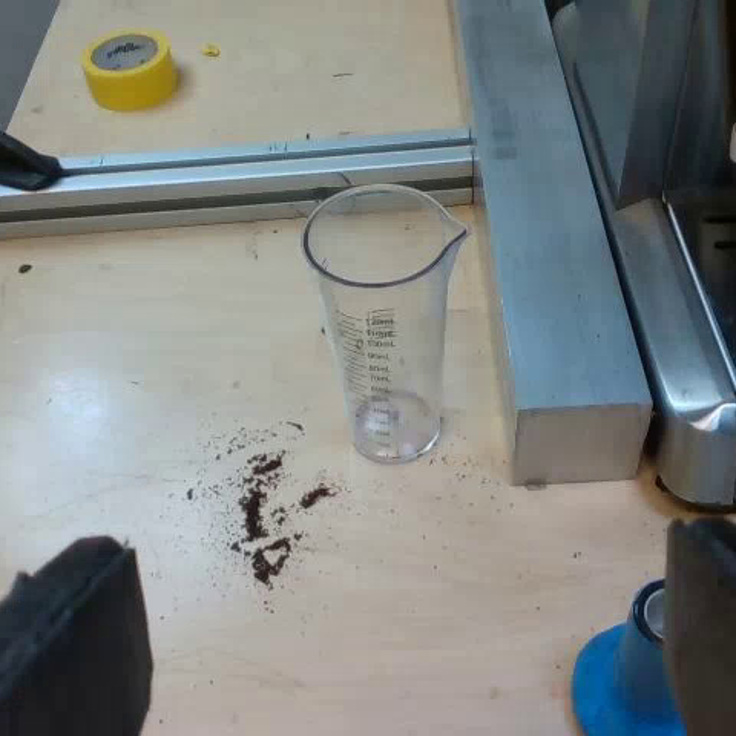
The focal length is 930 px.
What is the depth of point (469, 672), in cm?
33.5
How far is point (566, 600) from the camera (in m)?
0.351
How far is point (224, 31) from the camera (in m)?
0.631
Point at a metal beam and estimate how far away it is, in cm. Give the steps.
Pixel: (558, 230)
Opposite edges: (486, 247), (605, 231)
Size in the image = sqrt((605 - 486)^2 + (247 - 231)^2) = 120 px
Actual size ≈ 5.2 cm
Distance from the camera = focal length * actual size / size in the image = 930 * 5.2 / 120 = 40.3 cm
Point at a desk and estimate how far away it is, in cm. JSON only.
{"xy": [62, 399], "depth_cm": 43.1}
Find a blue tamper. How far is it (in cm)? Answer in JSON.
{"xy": [611, 690], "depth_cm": 30.3}
